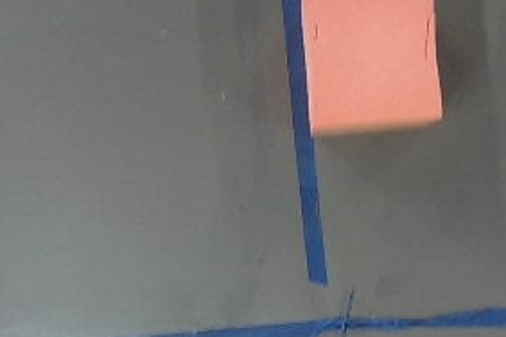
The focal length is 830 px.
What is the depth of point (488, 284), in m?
0.444
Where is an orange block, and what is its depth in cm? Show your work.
Location: (370, 29)
Edge pixels: (305, 59), (434, 48)
Size in the image = √((434 - 305)² + (59 - 48)²) = 129 px
Actual size ≈ 5.8 cm
Depth = focal length × actual size / size in the image = 830 × 5.8 / 129 = 37.3 cm
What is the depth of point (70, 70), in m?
0.440
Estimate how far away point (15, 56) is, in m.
0.441
